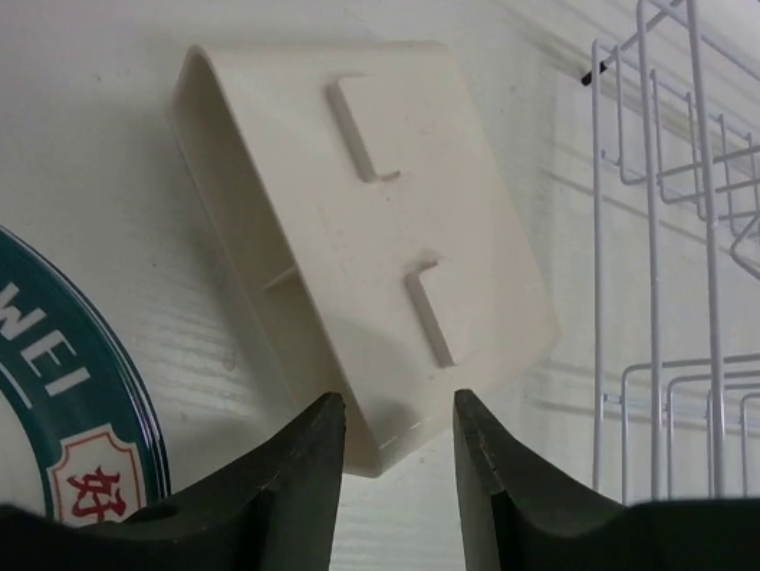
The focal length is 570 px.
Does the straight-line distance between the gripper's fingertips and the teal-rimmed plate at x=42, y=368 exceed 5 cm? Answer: yes
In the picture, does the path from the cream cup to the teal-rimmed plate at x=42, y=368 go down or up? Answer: down
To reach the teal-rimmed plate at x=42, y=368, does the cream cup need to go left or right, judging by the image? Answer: left
